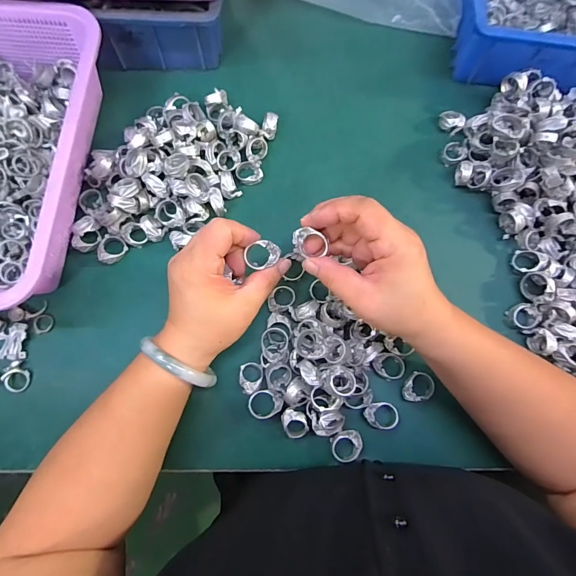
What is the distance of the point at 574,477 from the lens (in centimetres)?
26.8

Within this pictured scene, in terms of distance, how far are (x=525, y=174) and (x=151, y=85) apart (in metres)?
0.42

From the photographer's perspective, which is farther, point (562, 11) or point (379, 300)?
point (562, 11)

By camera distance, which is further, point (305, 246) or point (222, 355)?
point (222, 355)

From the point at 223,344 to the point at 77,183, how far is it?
0.25 metres

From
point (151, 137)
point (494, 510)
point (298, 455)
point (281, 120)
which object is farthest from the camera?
point (281, 120)

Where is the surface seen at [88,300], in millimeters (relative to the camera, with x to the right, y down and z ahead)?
(-203, 13, 354)

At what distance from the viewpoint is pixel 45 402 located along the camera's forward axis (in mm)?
326

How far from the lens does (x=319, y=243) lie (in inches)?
11.14

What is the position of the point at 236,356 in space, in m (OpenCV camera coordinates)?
(-0.050, 0.067, 0.342)

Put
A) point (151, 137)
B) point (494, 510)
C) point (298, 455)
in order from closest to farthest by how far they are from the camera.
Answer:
point (494, 510) < point (298, 455) < point (151, 137)

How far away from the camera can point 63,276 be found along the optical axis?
0.35 meters

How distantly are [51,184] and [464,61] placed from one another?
44.3cm

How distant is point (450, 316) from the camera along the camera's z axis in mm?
265

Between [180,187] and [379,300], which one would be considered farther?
[180,187]

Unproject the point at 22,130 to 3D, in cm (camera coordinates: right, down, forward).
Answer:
(-26.7, -15.8, 34.9)

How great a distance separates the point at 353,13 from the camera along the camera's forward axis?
0.45m

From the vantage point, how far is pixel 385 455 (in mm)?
327

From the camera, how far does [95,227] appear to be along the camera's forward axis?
35.6cm

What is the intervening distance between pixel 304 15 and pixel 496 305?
0.42 m

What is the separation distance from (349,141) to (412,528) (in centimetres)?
36.9

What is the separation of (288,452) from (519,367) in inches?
7.94

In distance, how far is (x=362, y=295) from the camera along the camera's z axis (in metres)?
0.26
